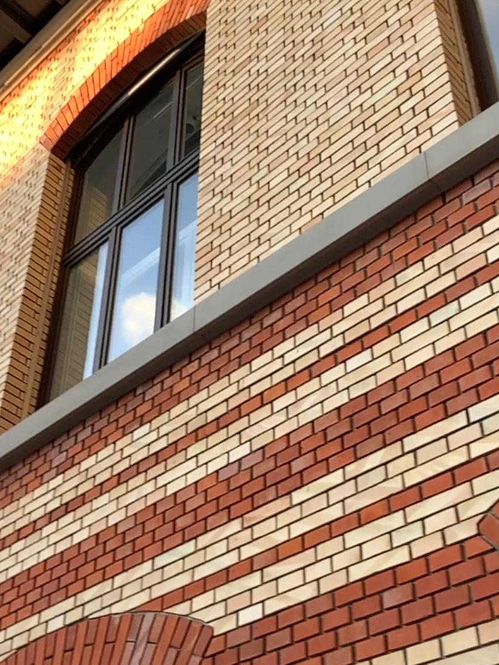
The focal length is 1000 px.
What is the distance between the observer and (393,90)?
187 inches

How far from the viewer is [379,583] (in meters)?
3.24

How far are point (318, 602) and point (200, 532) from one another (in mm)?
768

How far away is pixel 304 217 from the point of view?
4695 mm

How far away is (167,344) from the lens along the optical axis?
15.9 ft

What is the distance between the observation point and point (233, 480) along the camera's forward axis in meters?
4.03

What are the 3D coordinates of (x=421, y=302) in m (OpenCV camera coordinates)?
(0.65, -0.11, 3.83)

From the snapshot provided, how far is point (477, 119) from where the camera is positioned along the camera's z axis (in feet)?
13.1

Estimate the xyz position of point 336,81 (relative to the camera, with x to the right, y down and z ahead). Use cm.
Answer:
(43, -123, 506)

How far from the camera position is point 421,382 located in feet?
11.8

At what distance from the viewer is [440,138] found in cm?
417

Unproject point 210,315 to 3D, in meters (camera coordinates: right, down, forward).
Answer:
(-0.19, -0.07, 4.70)

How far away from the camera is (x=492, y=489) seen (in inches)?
124
